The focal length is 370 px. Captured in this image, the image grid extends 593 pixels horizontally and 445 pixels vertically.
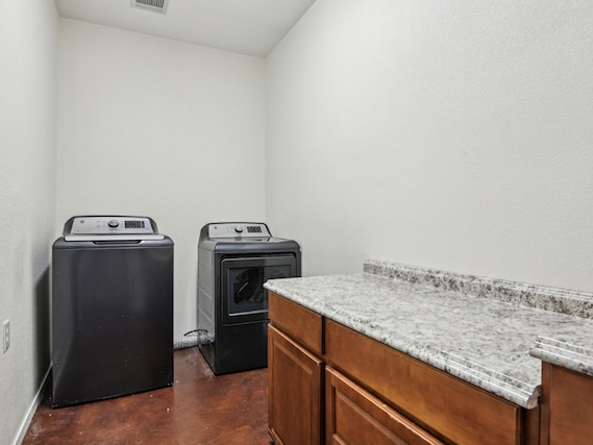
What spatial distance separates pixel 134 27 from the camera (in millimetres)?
3015

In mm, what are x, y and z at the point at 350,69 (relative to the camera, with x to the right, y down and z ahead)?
(322, -906, 2179)

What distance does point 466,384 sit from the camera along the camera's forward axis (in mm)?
756

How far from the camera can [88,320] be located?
2283 millimetres

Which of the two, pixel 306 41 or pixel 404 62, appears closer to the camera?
pixel 404 62

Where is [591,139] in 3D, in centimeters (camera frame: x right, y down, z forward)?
(85, -24, 104)

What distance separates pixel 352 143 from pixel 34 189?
6.08 ft

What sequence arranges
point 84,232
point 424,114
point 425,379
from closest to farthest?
point 425,379 < point 424,114 < point 84,232

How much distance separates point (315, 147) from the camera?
2610mm

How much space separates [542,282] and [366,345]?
2.03ft

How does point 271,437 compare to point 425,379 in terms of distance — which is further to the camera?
point 271,437

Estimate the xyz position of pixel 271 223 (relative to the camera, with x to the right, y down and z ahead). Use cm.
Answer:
(-23, 1, 341)

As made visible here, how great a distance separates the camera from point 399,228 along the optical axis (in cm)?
180

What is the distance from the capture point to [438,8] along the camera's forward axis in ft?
5.11

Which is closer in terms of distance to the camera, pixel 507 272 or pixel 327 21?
pixel 507 272

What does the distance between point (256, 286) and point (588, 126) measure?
2176mm

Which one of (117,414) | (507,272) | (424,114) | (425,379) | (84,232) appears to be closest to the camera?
(425,379)

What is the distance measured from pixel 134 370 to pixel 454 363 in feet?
7.24

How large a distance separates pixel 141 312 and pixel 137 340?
7.0 inches

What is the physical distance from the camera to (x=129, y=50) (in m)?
3.07

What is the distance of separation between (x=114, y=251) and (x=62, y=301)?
391mm

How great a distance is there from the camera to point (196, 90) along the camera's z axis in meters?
3.30

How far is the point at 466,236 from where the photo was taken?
1.44 m
